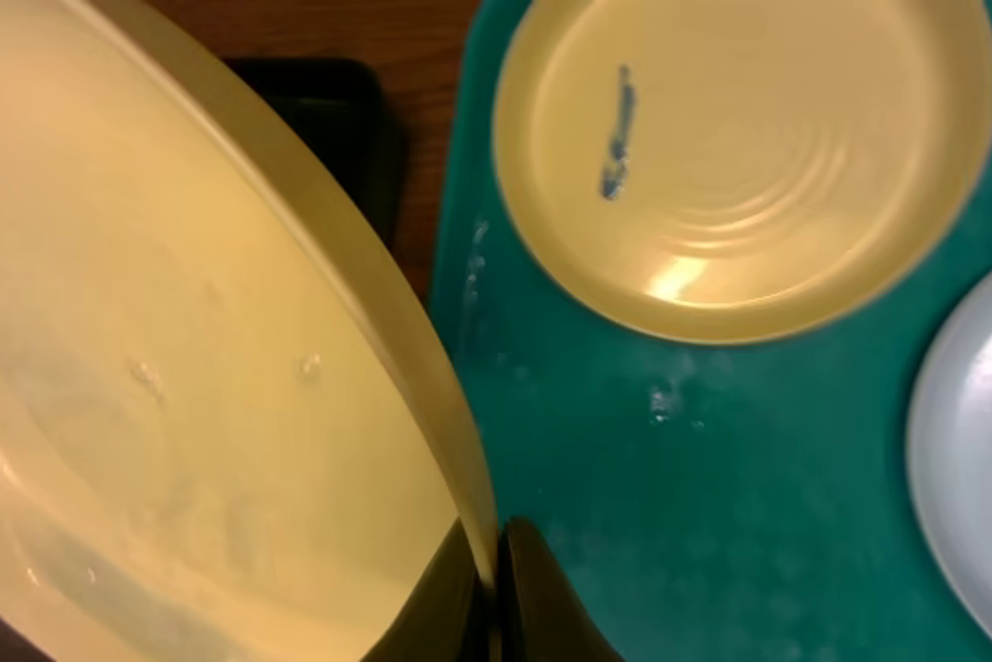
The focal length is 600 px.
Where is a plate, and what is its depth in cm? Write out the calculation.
Pixel: (744, 138)
Edges: (496, 171), (978, 171)
Span in the image = 978 - 496 = 482 px
True span ≈ 18.5 cm
Depth = focal length × true span / span in the image = 600 × 18.5 / 482 = 23.0 cm
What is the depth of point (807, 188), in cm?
24.3
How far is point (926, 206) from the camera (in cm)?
22.2
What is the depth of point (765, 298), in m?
0.244
